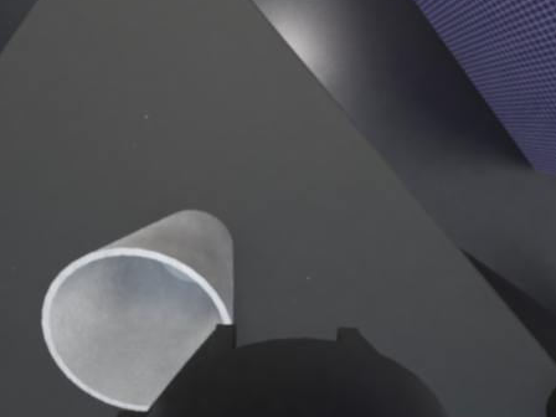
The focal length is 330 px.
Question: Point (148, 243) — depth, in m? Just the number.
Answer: 0.149

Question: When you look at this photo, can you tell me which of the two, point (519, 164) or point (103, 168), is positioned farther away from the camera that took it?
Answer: point (519, 164)

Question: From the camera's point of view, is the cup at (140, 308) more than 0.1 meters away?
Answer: Yep.

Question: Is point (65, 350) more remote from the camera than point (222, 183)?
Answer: Nope.

